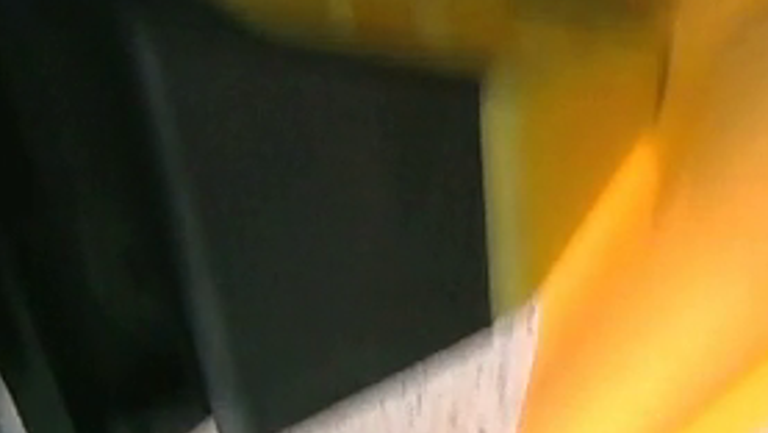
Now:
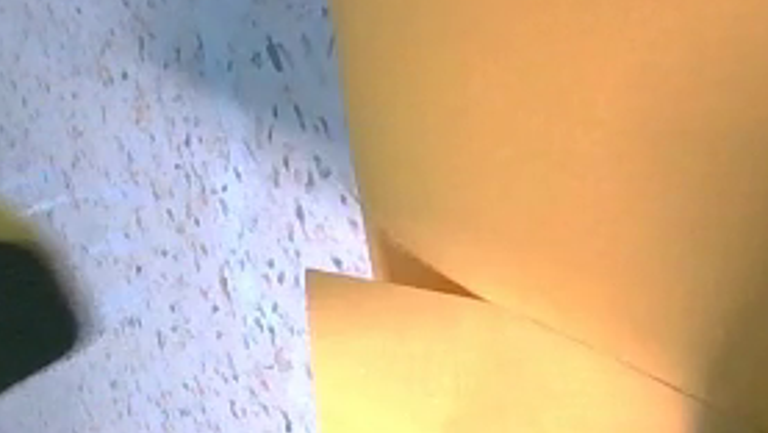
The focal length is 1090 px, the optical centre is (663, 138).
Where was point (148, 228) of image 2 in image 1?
hidden
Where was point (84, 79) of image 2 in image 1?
out of view
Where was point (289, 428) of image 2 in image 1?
hidden
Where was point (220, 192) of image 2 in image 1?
out of view
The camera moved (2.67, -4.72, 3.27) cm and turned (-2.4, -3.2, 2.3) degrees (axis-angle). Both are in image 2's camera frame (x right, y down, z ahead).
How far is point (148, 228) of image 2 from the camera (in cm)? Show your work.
In image 1: hidden, so can't triangulate
Depth ≈ 20.2 cm
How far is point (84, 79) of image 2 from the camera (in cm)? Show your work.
In image 1: out of view, so can't triangulate
Depth ≈ 21.4 cm
